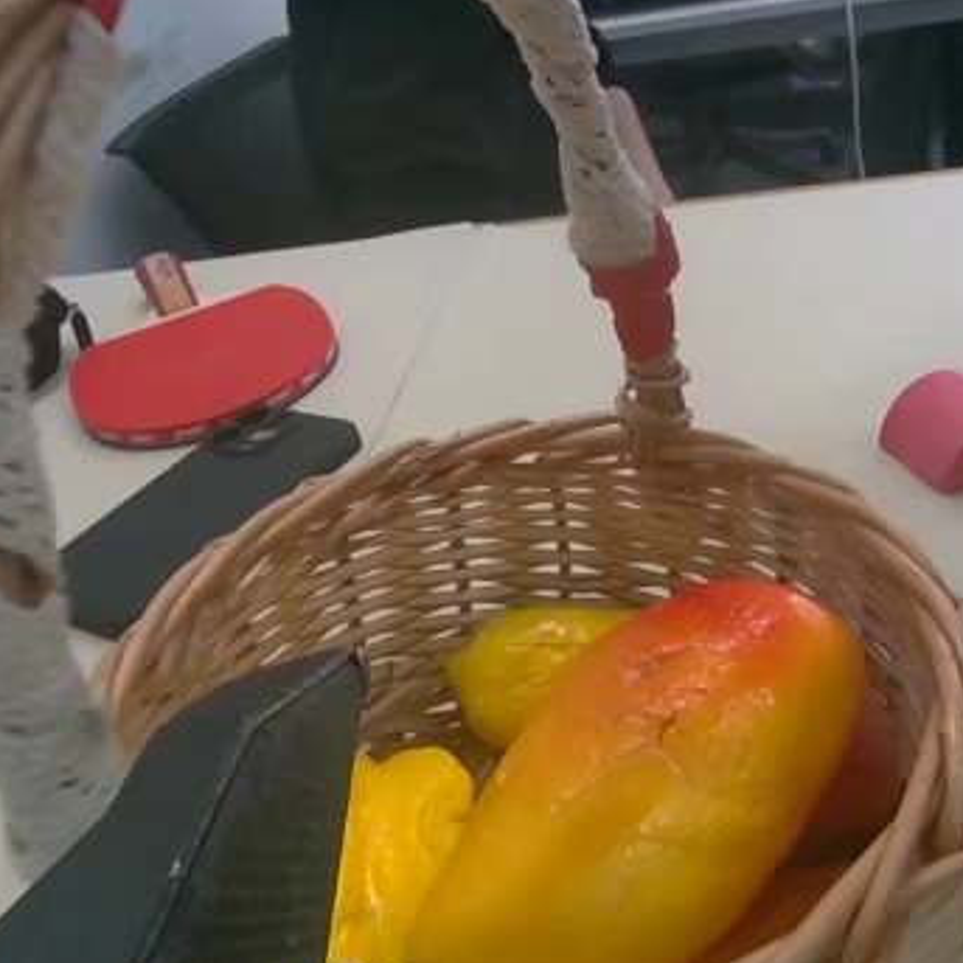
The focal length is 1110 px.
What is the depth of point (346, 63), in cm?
87.8
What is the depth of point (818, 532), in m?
0.294
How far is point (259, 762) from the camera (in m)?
0.076
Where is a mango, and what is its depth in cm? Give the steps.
Position in the image: (638, 798)
Edges: (518, 735), (761, 888)
Size in the image = sqrt((761 - 518)^2 + (888 - 735)^2) = 287 px
True size ≈ 6.2 cm
Depth = focal length * true size / size in the image = 1110 * 6.2 / 287 = 24.0 cm
